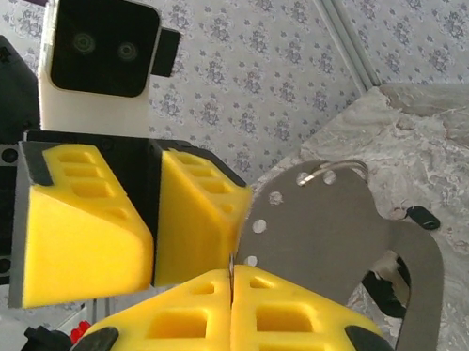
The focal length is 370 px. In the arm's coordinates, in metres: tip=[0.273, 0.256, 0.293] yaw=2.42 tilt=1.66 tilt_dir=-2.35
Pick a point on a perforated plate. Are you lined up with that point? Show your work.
Perforated plate: pixel (318, 236)
Spot straight below the gripper: below the picture
Offset right in the picture ~ 0.023 m
Offset up in the picture ~ 0.022 m
Picture right, in the arm's axes = (cos(yaw), sin(yaw)) = (cos(2.42), sin(2.42)) = (-0.751, 0.661)
Picture up, in the arm's axes = (-sin(yaw), cos(yaw)) = (-0.661, -0.751)
Move = offset right * picture right + offset up * picture up = 0.023 * (-0.751, 0.661) + 0.022 * (-0.661, -0.751) = (-0.032, -0.001) m
Goal = tip + move = (0.273, 0.256) + (-0.032, -0.001) = (0.241, 0.255) m
Length of the move = sqrt((-0.032)**2 + (-0.001)**2) = 0.032 m
Lined up (within 0.02 m)? 0.032 >= 0.02, so no
